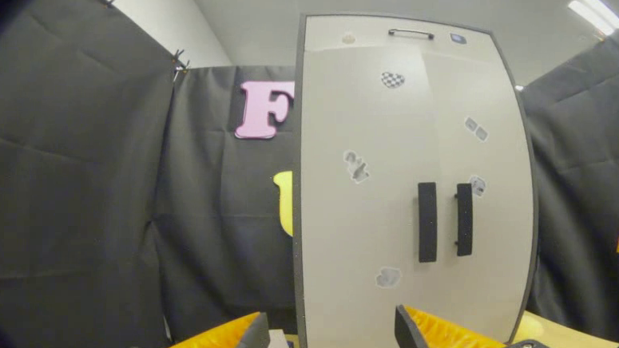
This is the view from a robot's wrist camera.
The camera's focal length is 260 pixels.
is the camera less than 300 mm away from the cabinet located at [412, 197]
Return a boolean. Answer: false
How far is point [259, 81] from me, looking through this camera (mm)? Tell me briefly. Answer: From the lens, point [259, 81] is about 1204 mm away.
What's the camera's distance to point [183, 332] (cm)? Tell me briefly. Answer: In camera coordinates, point [183, 332] has a depth of 78.0 cm.
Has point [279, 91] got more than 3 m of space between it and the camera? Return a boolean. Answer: false
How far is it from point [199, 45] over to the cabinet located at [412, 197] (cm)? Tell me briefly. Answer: A string stretched from point [199, 45] to the cabinet located at [412, 197] would measure 235.7 cm.
